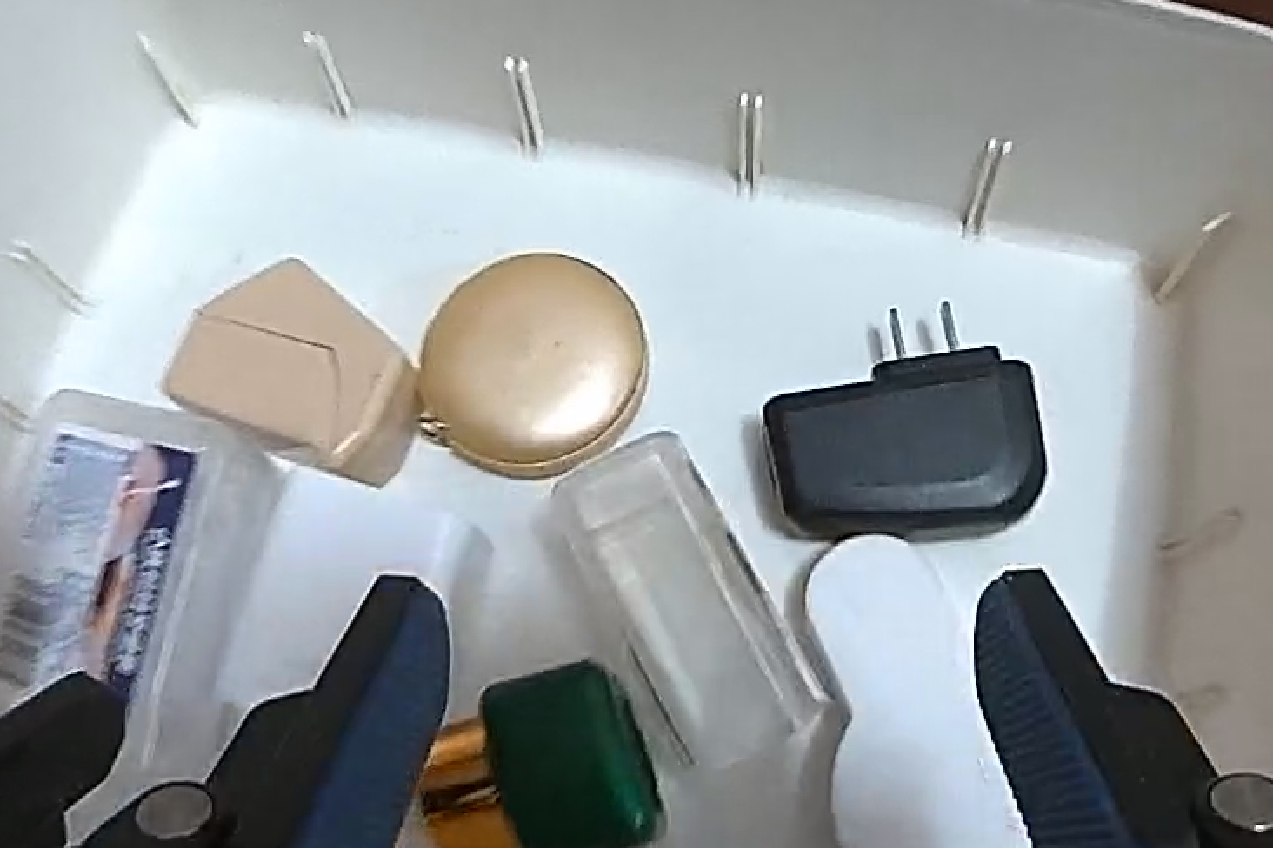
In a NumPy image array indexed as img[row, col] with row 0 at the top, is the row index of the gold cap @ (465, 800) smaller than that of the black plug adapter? no
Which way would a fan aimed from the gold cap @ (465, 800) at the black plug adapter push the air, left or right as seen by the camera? right
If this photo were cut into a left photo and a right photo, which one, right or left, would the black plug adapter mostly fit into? right
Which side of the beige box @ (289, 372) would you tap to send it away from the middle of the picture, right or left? right
